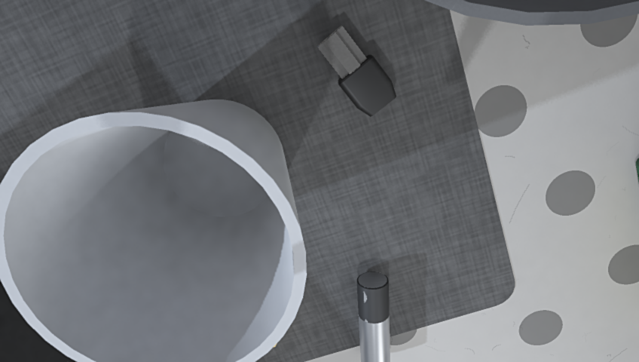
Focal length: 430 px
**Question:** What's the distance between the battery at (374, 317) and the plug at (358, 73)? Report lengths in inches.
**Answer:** roughly 4.2 in

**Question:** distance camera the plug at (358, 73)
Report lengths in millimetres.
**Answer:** roughly 158 mm

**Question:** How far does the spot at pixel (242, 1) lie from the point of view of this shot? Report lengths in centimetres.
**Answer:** roughly 16.0 cm

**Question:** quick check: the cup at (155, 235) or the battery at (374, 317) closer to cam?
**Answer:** the cup

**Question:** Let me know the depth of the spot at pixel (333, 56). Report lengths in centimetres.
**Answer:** roughly 15.8 cm

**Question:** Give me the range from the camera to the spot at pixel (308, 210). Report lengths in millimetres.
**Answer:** roughly 190 mm

